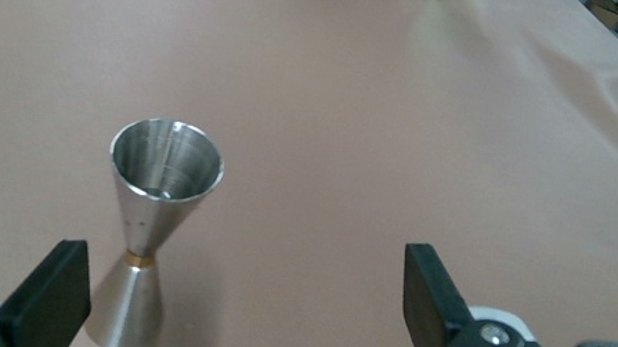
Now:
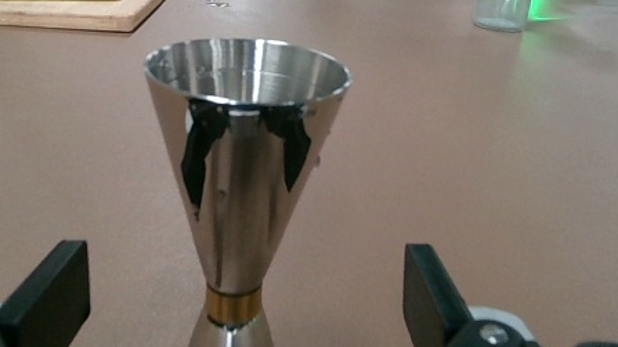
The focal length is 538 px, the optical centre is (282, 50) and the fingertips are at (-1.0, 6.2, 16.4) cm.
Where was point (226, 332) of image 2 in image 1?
[134, 268]
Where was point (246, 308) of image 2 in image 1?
[146, 263]
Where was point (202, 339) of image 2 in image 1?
[120, 270]
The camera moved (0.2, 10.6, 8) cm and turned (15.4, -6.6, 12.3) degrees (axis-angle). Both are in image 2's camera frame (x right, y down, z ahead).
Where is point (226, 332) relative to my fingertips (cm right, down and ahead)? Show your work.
Match in image 1: (134, 268)
Lens distortion: small
Without the rotation = (134, 268) rotated by (-15.4, 6.6, -12.3) degrees = (253, 480)
Disparity in y = 480 - 332 = 148 px
Pixels from centre = 480 - 50 = 430 px
Depth = (focal length × move down - pixels from centre × move ahead) / disparity = (538 × 10.6 - 430 × 8) / 148 = (5702.8 - 3440) / 148 = 2262.8 / 148 = 15.3 cm
Right of the camera = (x - centre x) × depth / focal length = (226 - 282) × 15.3 / 538 = -1.6 cm
Down from the camera = (y - centre y) × depth / focal length = (332 - 50) × 15.3 / 538 = 8.0 cm
Offset = (right, down, depth) - fingertips = (-1.6, 8.0, 15.3) - (-1.0, 6.2, 16.4) = (-0.6, 1.8, -1.1) cm
Would the fingertips close on that exact spot? maybe
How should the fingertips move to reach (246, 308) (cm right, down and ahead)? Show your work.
Match in image 1: (146, 263)
Lens distortion: small
Without the rotation = (146, 263) rotated by (-15.4, 6.6, -12.3) degrees = (265, 471)
Disparity in y = 471 - 308 = 163 px
Pixels from centre = 471 - 50 = 421 px
Depth = (focal length × move down - pixels from centre × move ahead) / disparity = (538 × 10.6 - 421 × 8) / 163 = (5702.8 - 3368) / 163 = 2334.8 / 163 = 14.3 cm
Right of the camera = (x - centre x) × depth / focal length = (246 - 282) × 14.3 / 538 = -1.0 cm
Down from the camera = (y - centre y) × depth / focal length = (308 - 50) × 14.3 / 538 = 6.9 cm
Offset = (right, down, depth) - fingertips = (-1.0, 6.9, 14.3) - (-1.0, 6.2, 16.4) = (0.0, 0.7, -2.1) cm
Would the fingertips close on that exact spot? yes
